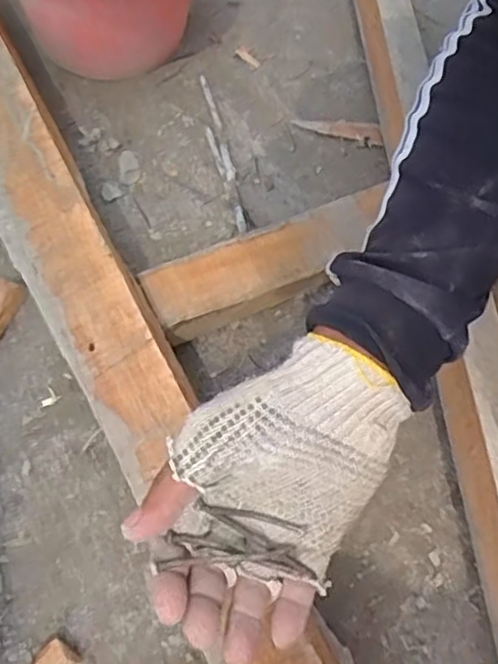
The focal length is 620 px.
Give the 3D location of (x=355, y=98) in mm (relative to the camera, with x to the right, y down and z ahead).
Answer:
(113, -246, 634)

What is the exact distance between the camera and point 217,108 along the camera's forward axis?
61.2 cm

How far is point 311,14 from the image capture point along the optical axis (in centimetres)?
68.1

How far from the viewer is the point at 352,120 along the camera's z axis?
0.620 metres

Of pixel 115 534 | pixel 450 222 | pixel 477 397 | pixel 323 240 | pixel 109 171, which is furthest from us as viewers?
pixel 109 171

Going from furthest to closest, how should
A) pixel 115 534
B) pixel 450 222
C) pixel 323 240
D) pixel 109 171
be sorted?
pixel 109 171 → pixel 323 240 → pixel 115 534 → pixel 450 222

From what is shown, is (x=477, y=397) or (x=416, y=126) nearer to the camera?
(x=416, y=126)

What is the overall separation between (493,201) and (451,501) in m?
0.259

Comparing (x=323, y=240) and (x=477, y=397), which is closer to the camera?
(x=477, y=397)

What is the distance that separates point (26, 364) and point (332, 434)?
299mm

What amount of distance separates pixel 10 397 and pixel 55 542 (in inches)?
4.56

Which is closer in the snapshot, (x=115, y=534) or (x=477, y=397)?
(x=477, y=397)

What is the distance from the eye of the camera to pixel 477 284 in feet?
1.086

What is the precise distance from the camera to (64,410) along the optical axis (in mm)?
495

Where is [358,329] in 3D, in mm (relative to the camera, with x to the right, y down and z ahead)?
(56, -2, 318)

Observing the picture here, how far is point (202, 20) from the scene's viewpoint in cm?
65.1

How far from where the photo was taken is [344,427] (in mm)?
310

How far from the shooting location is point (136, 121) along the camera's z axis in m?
0.603

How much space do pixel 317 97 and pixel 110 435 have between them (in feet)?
1.364

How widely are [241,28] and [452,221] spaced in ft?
1.511

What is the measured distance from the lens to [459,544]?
0.475 m

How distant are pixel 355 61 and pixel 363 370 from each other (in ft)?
1.540

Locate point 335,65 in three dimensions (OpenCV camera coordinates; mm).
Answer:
(96, -293, 655)
